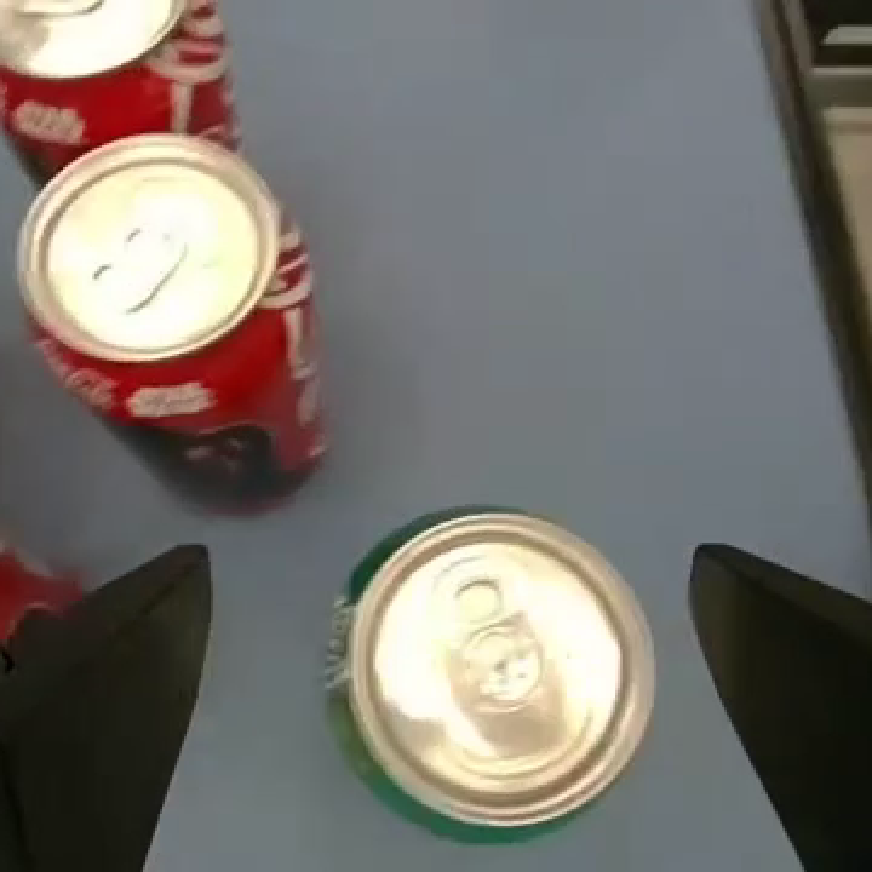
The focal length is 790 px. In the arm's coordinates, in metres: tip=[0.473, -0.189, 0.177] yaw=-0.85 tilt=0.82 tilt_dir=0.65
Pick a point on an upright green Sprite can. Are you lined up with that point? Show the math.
Upright green Sprite can: pixel (492, 667)
Going straight down, the gripper lands at: (423, 638)
Error right in the image ≈ 0.012 m
Error up in the image ≈ -0.006 m
Image right, in the arm's axes = (cos(yaw), sin(yaw)) = (cos(-0.85), sin(-0.85)) = (0.660, -0.751)
Image up, in the arm's axes = (-sin(yaw), cos(yaw)) = (0.751, 0.660)
Move = error right · image right + error up · image up = 0.012 · (0.660, -0.751) + (-0.006) · (0.751, 0.660) = (0.003, -0.013) m
Target = tip + move = (0.473, -0.189) + (0.003, -0.013) = (0.476, -0.202) m
Length of the move = √(0.003² + (-0.013)²) = 0.013 m
Lined up (within 0.02 m)? 0.013 < 0.02, so yes
